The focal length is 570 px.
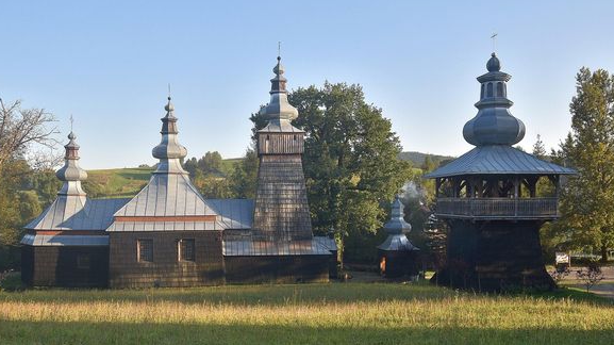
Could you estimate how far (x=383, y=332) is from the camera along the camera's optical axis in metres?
13.0

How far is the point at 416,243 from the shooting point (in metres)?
39.4

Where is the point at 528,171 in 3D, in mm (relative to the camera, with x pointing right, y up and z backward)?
(8897, 22, -23178)

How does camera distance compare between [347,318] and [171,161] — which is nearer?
[347,318]

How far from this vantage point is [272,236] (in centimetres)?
2939

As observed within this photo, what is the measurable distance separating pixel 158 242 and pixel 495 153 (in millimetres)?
16163

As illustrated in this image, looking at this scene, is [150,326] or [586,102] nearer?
[150,326]

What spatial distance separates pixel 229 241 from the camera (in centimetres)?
2906

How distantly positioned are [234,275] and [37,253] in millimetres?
9668

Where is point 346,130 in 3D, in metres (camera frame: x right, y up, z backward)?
(2.57, 2.75, -37.28)

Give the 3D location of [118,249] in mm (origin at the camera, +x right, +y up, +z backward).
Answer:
(-9098, -3726, -27226)

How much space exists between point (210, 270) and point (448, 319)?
51.4ft

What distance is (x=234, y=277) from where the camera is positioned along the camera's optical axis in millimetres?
28401

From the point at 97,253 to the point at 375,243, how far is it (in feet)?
63.8

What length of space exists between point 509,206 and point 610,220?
11622 millimetres

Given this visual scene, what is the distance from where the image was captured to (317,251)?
28917mm

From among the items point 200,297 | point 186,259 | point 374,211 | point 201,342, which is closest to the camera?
point 201,342

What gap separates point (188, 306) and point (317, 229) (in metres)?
19.2

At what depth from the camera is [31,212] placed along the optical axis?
48113mm

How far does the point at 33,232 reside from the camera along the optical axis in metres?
28.1

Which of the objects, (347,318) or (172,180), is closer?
(347,318)

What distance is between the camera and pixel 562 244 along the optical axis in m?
33.0

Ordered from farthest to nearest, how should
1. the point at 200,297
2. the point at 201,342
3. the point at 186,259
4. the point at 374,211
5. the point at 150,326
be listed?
the point at 374,211 > the point at 186,259 > the point at 200,297 > the point at 150,326 > the point at 201,342
